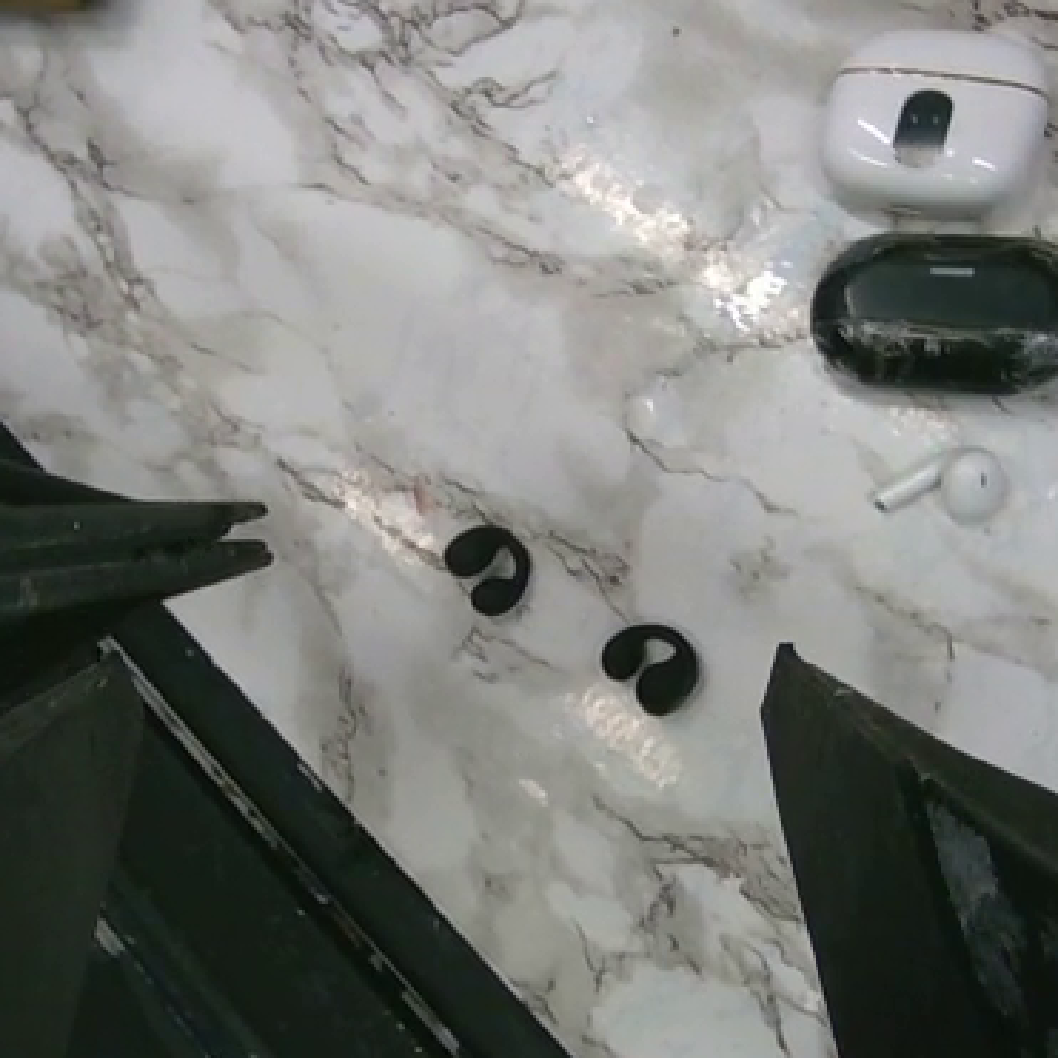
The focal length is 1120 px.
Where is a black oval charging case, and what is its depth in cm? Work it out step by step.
Position in the image: (919, 309)
Opposite edges: (949, 390), (959, 234)
Span in pixels = sqrt((959 - 949)^2 + (390 - 234)^2) = 156 px
Actual span: about 3.9 cm
Distance = focal length * actual span / span in pixels = 1120 * 3.9 / 156 = 28.0 cm
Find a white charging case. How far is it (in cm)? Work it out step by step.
Position in the image: (936, 115)
Opposite edges: (825, 125), (1045, 125)
Span in pixels = 1045 - 825 = 220 px
Actual span: about 5.2 cm
Distance = focal length * actual span / span in pixels = 1120 * 5.2 / 220 = 26.5 cm
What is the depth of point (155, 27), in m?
0.405
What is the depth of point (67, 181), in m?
0.417
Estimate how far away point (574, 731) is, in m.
0.328
